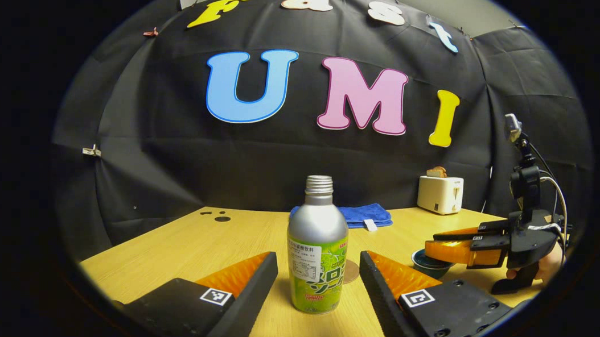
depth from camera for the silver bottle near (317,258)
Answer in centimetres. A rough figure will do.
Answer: 15
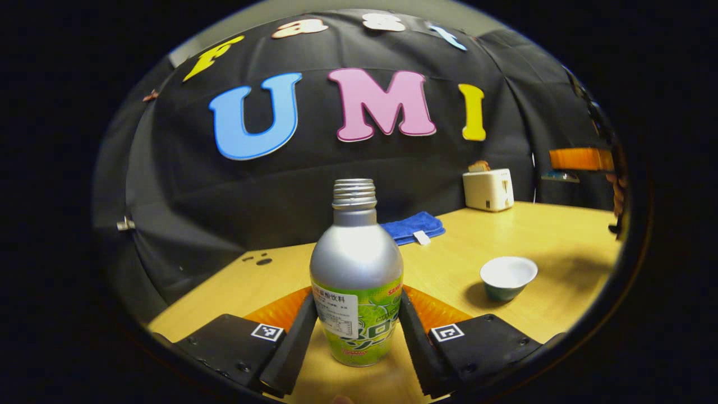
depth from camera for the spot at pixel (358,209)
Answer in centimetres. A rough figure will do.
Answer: 10
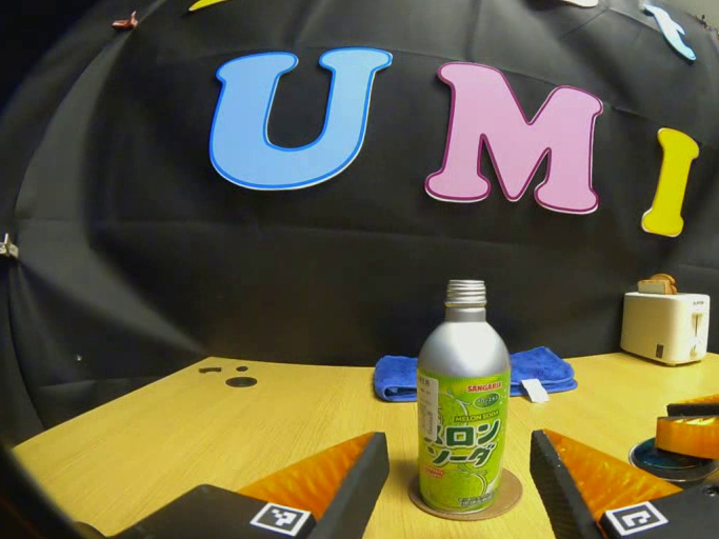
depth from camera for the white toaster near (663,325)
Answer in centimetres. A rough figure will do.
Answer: 44
